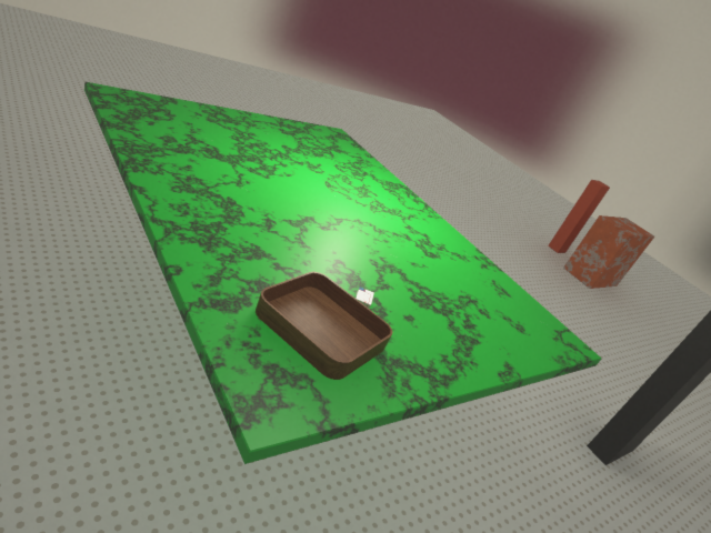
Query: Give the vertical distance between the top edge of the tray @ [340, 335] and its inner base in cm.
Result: 3.8
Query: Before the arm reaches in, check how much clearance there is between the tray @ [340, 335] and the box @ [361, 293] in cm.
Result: 3.7
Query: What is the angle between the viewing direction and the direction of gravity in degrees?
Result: 61
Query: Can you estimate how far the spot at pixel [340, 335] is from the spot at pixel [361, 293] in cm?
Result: 15.4
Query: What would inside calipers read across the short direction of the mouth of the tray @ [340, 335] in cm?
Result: 17.6
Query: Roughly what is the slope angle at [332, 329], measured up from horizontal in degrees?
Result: 0
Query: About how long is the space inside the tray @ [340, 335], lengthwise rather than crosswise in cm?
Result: 21.1
